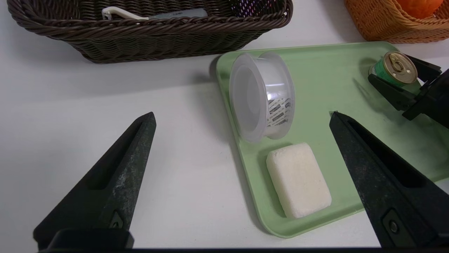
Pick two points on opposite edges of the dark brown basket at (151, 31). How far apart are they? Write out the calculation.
True size: about 24.9 cm
Opposite edges: (30, 31), (267, 31)
Apparent size = 267 - 30 = 237 px
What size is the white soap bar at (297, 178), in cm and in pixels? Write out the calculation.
True size: about 8.4 cm
Opposite edges: (285, 146), (311, 213)
Apparent size = sqrt((311 - 285)^2 + (213 - 146)^2) = 72 px
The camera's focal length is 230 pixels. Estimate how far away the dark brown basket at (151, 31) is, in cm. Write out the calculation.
Depth = focal length * true size / apparent size = 230 * 24.9 / 237 = 24.2 cm
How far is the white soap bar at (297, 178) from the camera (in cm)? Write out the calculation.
Depth = focal length * true size / apparent size = 230 * 8.4 / 72 = 26.8 cm
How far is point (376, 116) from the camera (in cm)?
37.8
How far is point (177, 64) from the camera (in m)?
0.34
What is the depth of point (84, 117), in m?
0.28
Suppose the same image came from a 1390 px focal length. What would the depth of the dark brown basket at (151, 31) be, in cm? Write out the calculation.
Depth = focal length * true size / apparent size = 1390 * 24.9 / 237 = 146.0 cm
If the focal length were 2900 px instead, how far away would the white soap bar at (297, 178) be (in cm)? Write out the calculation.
Depth = focal length * true size / apparent size = 2900 * 8.4 / 72 = 338.3 cm
